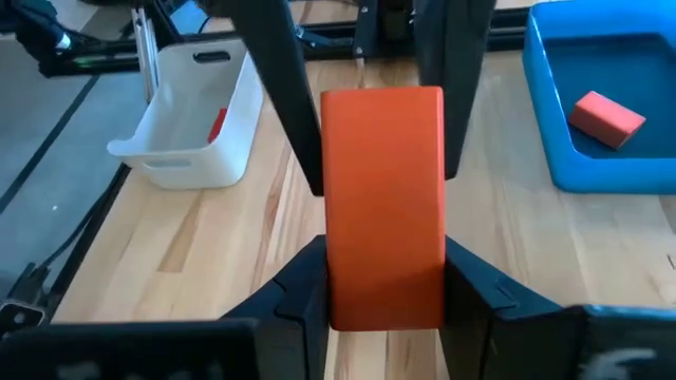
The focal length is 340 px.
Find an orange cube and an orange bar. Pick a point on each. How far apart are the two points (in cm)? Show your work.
Orange cube: pixel (608, 121), depth ≈ 36.4 cm
Orange bar: pixel (383, 121), depth ≈ 8.3 cm
Gap in the image plane ≈ 27.9 cm
Depth gap = 36.4 - 8.3 = 28.1 cm
Total distance = √(gap in the image plane² + depth gap²) = √(27.9² + 28.1²) = 39.6 cm
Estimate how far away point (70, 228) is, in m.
0.42
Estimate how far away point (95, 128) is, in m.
1.80
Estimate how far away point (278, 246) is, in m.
0.38
